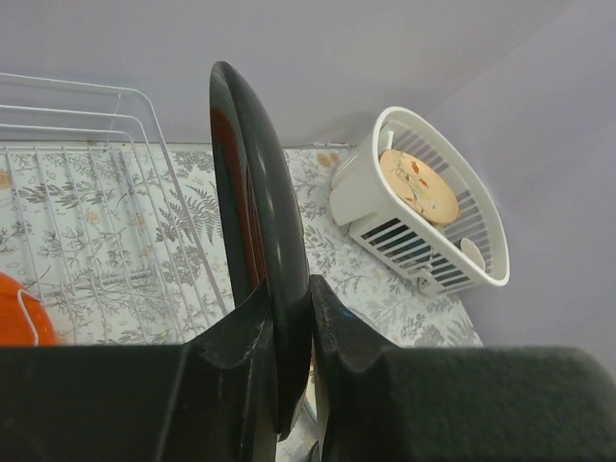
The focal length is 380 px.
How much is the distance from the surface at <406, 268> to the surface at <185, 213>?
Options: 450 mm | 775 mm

450 mm

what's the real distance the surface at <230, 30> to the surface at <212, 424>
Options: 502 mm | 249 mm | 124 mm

502 mm

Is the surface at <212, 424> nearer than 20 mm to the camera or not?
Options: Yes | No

No

